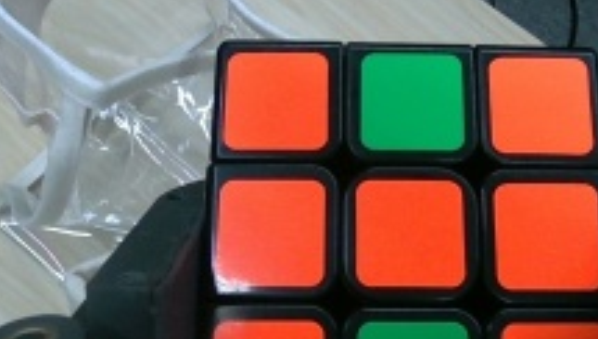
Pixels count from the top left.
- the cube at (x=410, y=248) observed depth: 80 mm
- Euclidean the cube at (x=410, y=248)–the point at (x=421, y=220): 4 mm
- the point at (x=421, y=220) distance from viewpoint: 81 mm
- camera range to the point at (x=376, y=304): 79 mm
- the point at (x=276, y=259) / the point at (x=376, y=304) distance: 15 mm
